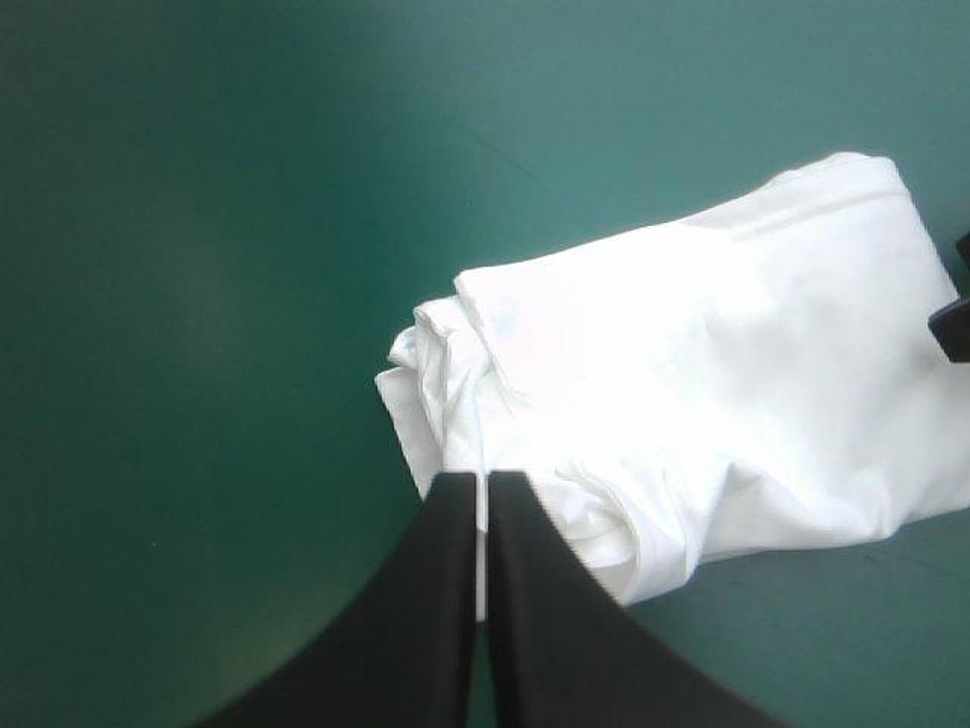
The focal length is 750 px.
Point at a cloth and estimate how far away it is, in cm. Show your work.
Location: (719, 382)
Edge pixels: (632, 231), (733, 554)
Size in the image = √((733 - 632)² + (554 - 231)²) = 338 px
True size ≈ 16.4 cm
Depth = focal length × true size / size in the image = 750 × 16.4 / 338 = 36.4 cm
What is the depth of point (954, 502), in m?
0.341
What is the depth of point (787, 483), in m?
0.340
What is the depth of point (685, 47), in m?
0.434
